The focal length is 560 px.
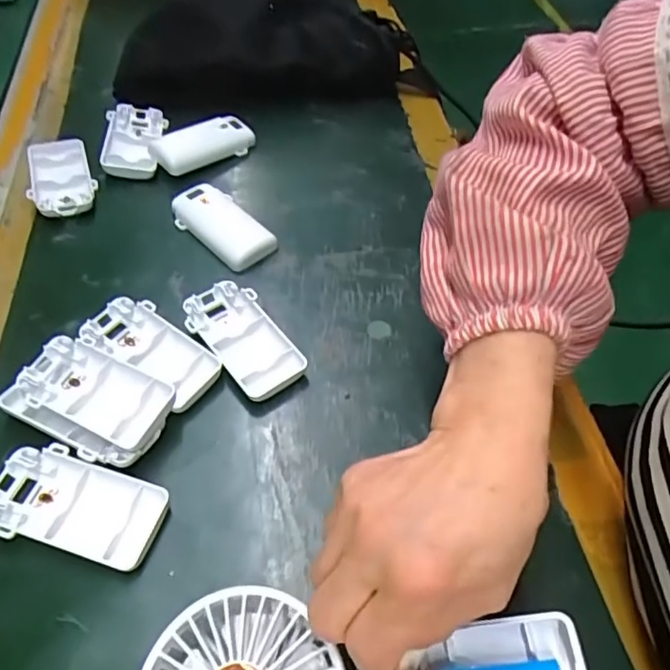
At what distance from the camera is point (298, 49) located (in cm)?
55.3

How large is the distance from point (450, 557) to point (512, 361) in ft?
0.273

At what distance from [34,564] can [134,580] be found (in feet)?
0.183

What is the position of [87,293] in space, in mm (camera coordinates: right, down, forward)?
(-183, -31, 413)

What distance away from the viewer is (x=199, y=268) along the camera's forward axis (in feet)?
1.417

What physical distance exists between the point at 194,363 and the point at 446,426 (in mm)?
187

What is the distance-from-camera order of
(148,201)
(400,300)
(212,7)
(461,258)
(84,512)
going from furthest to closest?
(212,7) → (148,201) → (400,300) → (84,512) → (461,258)

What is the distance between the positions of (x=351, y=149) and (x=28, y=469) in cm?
38.0

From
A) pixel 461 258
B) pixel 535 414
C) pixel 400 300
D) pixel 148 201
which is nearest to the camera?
pixel 535 414

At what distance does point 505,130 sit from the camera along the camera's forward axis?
0.291m

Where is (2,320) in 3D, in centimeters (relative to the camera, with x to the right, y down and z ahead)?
(-23.0, -1.0, 38.5)

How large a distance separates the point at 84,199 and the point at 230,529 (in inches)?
11.93

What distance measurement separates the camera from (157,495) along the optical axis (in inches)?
12.06

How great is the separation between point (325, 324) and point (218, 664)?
0.223 meters

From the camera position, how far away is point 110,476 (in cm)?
31.2

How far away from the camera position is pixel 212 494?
1.056ft

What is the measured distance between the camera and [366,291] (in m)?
0.421

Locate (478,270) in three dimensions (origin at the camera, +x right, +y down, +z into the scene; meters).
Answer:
(0.063, -0.028, 0.246)

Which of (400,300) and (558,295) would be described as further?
(400,300)

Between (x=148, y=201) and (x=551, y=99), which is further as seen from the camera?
(x=148, y=201)

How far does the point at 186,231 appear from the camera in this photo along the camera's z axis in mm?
456

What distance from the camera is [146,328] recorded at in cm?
38.5

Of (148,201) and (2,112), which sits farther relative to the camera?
(2,112)
